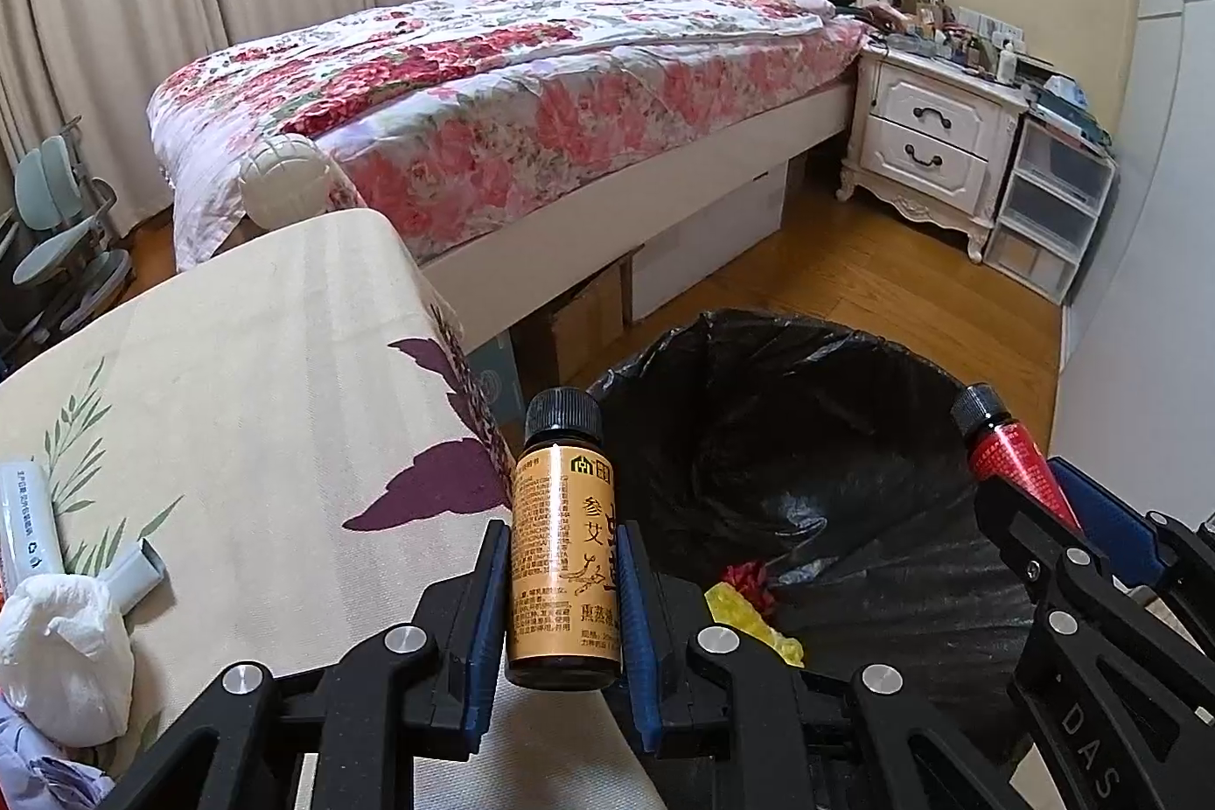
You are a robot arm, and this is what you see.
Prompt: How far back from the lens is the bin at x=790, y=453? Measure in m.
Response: 0.319 m from the camera.

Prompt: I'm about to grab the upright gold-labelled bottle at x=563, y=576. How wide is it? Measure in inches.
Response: About 0.8 in across.

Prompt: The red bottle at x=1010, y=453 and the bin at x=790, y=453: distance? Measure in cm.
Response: Straight line: 20.5 cm.

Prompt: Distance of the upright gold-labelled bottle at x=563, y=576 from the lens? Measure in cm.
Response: 9.9 cm or so.

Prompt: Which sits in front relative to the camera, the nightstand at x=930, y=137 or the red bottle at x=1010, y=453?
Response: Should be the red bottle.

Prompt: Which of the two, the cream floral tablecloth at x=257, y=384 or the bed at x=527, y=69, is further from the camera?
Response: The bed, I'd say.

